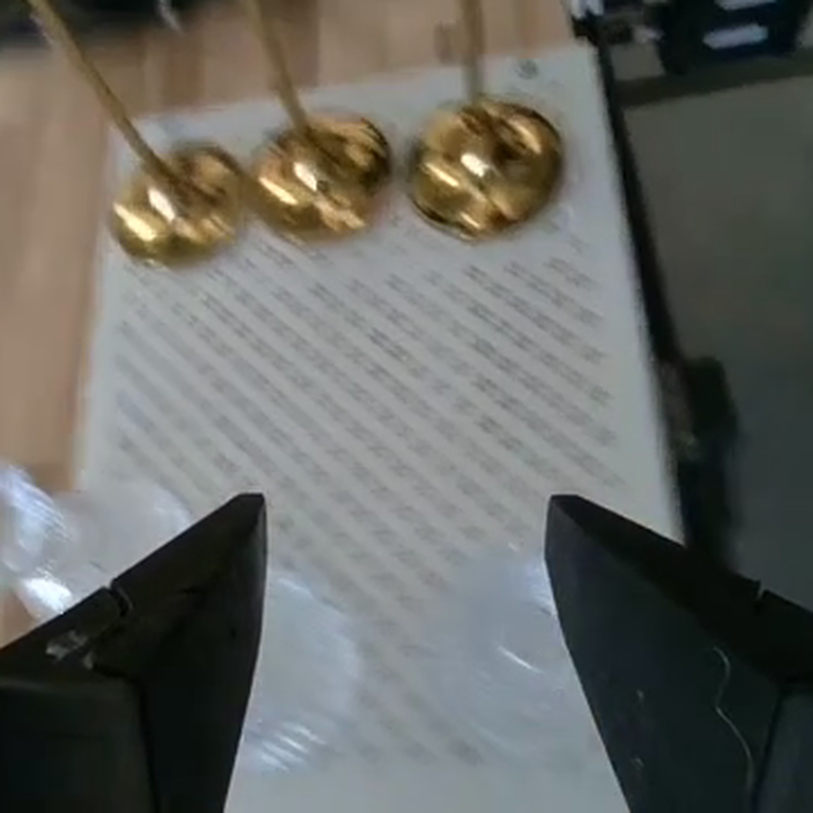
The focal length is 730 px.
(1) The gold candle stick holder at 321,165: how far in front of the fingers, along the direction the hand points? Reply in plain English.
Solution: The fingertips would draw even with the gold candle stick holder at 321,165 after a forward move of 23.6 cm.
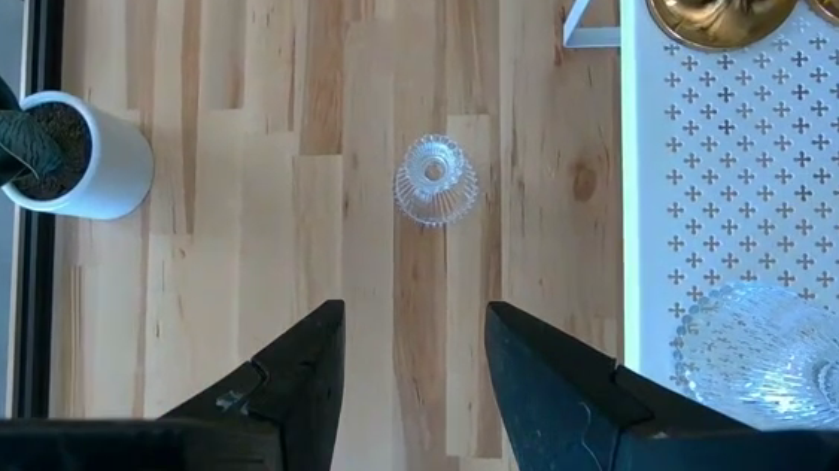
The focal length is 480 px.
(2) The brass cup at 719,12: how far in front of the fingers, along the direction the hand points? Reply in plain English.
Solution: The fingertips would draw even with the brass cup at 719,12 after a forward move of 15.2 cm.
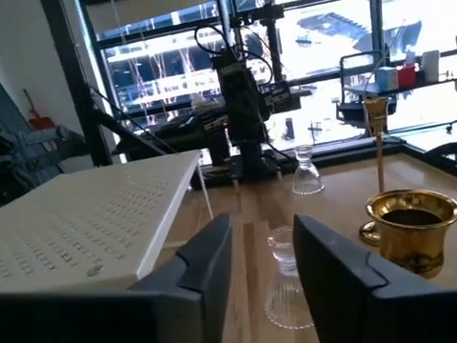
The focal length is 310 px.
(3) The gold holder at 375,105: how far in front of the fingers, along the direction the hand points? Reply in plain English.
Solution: The fingertips would draw even with the gold holder at 375,105 after a forward move of 29.1 cm.
